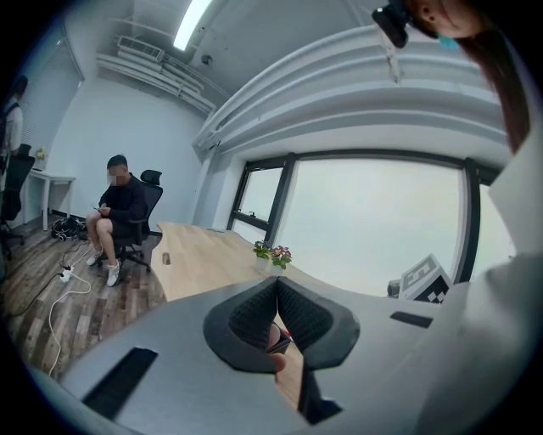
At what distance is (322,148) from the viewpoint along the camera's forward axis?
110.7 cm

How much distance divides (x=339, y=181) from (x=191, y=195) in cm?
257.2

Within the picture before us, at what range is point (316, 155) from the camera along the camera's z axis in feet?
3.950

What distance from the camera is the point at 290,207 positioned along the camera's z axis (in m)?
1.379

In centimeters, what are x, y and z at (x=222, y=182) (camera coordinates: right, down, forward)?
(-77.3, -50.8, 182.6)

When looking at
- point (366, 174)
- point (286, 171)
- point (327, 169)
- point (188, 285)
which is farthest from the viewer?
point (286, 171)

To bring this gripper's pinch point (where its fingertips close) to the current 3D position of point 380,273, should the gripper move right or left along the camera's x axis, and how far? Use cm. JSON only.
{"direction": "right", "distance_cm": 77.6}

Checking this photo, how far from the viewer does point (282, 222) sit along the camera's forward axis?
55.07 inches

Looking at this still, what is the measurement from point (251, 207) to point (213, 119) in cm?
127.4

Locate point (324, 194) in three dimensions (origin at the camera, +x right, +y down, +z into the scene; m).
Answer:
(0.475, -0.196, 1.147)

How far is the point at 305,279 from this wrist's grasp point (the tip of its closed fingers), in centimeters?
62.5

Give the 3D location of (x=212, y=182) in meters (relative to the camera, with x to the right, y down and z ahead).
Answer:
(-1.109, -0.608, 2.148)

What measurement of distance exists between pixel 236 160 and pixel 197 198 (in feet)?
3.142

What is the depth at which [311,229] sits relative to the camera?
1.174m

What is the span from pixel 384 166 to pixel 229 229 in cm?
207.0

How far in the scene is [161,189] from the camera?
3.967ft

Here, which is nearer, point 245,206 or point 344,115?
point 344,115

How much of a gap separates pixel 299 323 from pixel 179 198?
2.801 meters

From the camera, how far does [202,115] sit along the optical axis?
80.09 inches

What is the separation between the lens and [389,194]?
30.76 inches

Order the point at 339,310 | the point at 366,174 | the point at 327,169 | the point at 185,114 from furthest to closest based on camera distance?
the point at 185,114 → the point at 327,169 → the point at 366,174 → the point at 339,310

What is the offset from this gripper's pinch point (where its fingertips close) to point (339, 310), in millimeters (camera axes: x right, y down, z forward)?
(31, 2, -50)

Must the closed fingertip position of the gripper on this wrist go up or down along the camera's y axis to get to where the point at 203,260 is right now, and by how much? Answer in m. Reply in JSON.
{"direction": "down", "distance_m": 0.155}

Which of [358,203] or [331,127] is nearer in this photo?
[331,127]

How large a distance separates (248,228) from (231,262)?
3.626 feet

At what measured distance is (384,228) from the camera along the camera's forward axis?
0.778m
